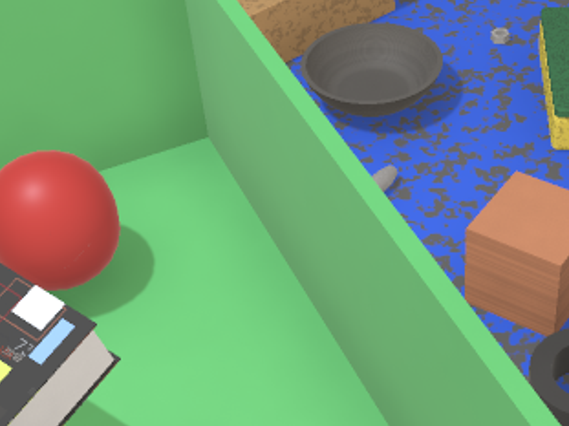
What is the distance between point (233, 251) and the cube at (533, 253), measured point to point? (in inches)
6.1

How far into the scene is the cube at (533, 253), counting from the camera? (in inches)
19.7

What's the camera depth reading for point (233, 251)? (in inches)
23.0

